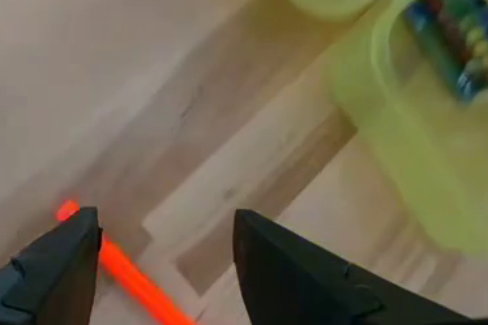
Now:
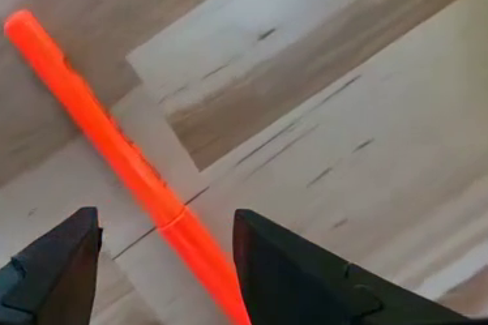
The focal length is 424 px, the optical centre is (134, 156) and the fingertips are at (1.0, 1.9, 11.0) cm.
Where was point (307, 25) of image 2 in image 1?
[253, 183]
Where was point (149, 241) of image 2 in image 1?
out of view
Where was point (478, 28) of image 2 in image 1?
[349, 172]
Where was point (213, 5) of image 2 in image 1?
[193, 180]
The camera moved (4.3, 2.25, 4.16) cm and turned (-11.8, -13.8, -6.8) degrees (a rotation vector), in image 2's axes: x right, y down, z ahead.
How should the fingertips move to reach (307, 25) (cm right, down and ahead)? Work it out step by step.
Match in image 1: (253, 183)
Lens distortion: small
Without the rotation = (253, 183) rotated by (11.8, 13.8, 6.8) degrees = (375, 115)
Parallax in y = 115 - 25 = 90 px
Pixels from centre = 115 - 156 = -41 px
Depth = (focal length × move down - pixels from centre × move ahead) / parallax = (424 × 2.25 - (-41) × 4.16) / 90 = (954 - (-170.56)) / 90 = 1124.56 / 90 = 12.5 cm
Right of the camera = (x - centre x) × depth / focal length = (307 - 134) × 12.5 / 424 = 5.1 cm
Down from the camera = (y - centre y) × depth / focal length = (25 - 156) × 12.5 / 424 = -3.9 cm
Offset = (right, down, depth) - fingertips = (5.1, -3.9, 12.5) - (1.0, 1.9, 11.0) = (4.1, -5.8, 1.5) cm
Would closing now pinch that exact spot? no
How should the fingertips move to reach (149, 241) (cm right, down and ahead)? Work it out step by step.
Match in image 1: out of view, so can't triangulate
Estimated depth ≈ 12.9 cm
Right of the camera = (x - centre x) × depth / focal length = (149 - 134) × 12.9 / 424 = 0.5 cm
Down from the camera = (y - centre y) × depth / focal length = (241 - 156) × 12.9 / 424 = 2.6 cm
Offset = (right, down, depth) - fingertips = (0.5, 2.6, 12.9) - (1.0, 1.9, 11.0) = (-0.5, 0.7, 1.9) cm
Would closing now pinch that exact spot? no
